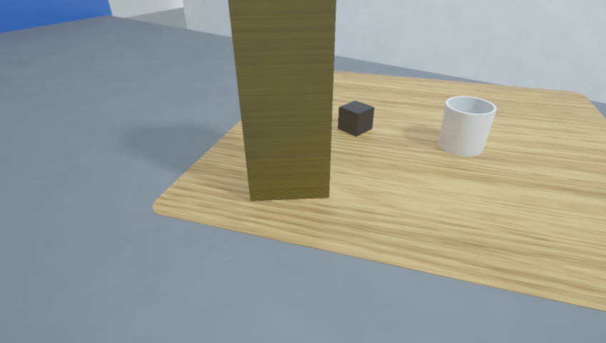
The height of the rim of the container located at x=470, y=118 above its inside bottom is 0.035 metres.
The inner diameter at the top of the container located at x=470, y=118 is 0.040 metres.
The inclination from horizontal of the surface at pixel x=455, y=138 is 88°.
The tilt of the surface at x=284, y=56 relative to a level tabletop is 90°.
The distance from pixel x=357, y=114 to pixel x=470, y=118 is 0.105 metres.
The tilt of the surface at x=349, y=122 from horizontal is 90°.
